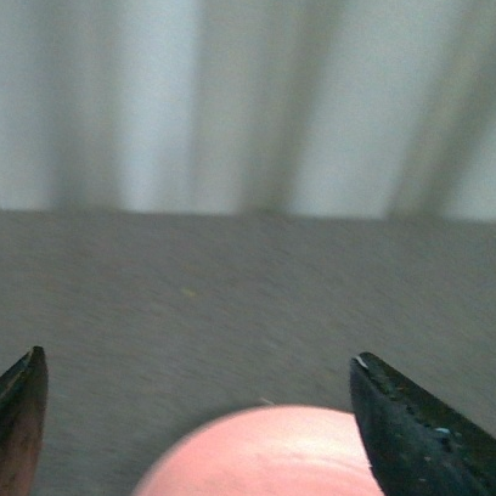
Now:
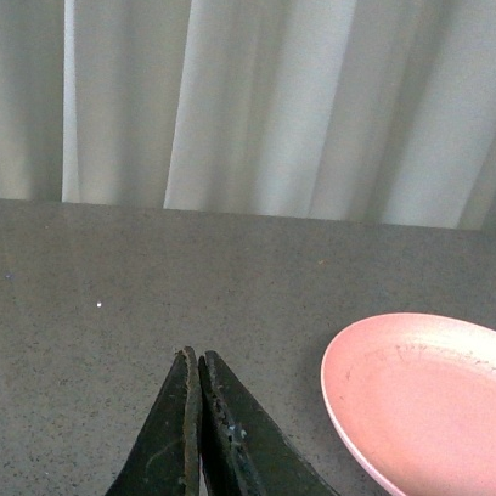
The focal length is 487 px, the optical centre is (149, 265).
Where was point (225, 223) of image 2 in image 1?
[74, 229]
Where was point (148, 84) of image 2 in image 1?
out of view
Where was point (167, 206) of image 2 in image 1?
[0, 204]
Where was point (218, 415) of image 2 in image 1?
on the gripper
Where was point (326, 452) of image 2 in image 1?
out of view
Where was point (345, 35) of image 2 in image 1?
out of view
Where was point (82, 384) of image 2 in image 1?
out of view
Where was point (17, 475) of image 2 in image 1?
out of view
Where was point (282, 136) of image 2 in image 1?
[137, 106]
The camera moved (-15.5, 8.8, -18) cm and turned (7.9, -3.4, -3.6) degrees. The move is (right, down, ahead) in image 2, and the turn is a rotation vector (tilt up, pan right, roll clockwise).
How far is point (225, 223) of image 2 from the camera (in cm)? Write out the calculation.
In image 1: (74, 229)
Lens distortion: small
Without the rotation = (74, 229) rotated by (-7.9, 3.4, 3.6) degrees = (104, 293)
Disparity in x = 104 - 225 = -121 px
Pixels from centre = 104 - 149 = -45 px
Depth = (focal length · move right - pixels from centre · move ahead) / disparity = (487 · (-15.5) - (-45) · (-18)) / (-121) = (-7548.5 - 810) / (-121) = -8358.5 / (-121) = 69.1 cm
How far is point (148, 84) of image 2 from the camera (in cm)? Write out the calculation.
In image 1: out of view, so can't triangulate
Estimated depth ≈ 64.5 cm
